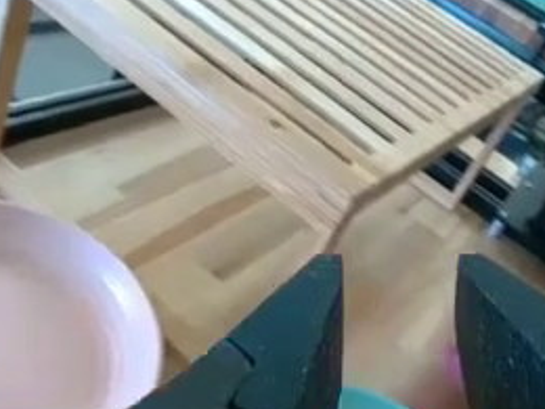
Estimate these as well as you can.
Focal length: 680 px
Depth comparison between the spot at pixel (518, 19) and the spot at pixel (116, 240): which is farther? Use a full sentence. Measured from the camera, the farther of the spot at pixel (518, 19) and the spot at pixel (116, 240) is the spot at pixel (518, 19).
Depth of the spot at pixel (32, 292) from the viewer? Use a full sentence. The spot at pixel (32, 292) has a depth from the camera of 425 mm.
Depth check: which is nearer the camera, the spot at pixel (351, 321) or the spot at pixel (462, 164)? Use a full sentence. Of the spot at pixel (462, 164) and the spot at pixel (351, 321), the one nearer the lens is the spot at pixel (351, 321).
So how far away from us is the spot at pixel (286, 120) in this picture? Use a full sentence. The photo places the spot at pixel (286, 120) at a depth of 353 mm.
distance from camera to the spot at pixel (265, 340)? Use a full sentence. The camera sees the spot at pixel (265, 340) at a depth of 75 mm.
